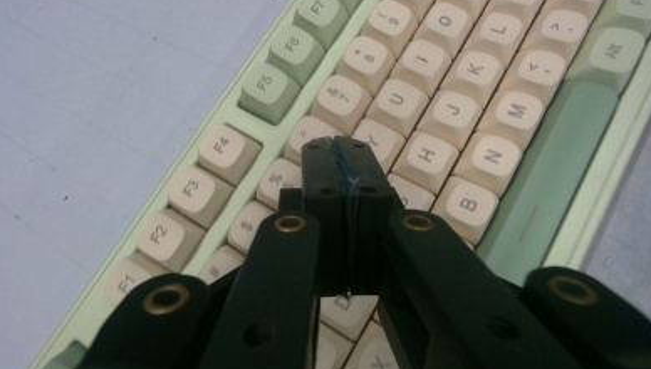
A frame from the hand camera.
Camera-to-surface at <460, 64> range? Depth: 13.5cm.
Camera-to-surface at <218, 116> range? Depth: 14.3cm.
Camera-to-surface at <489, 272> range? Depth: 6.4cm.
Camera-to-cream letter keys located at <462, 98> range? Depth: 13.1cm.
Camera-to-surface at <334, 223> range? Depth: 8.5cm.
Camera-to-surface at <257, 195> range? Depth: 12.7cm.
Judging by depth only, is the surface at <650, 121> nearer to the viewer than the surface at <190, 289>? no
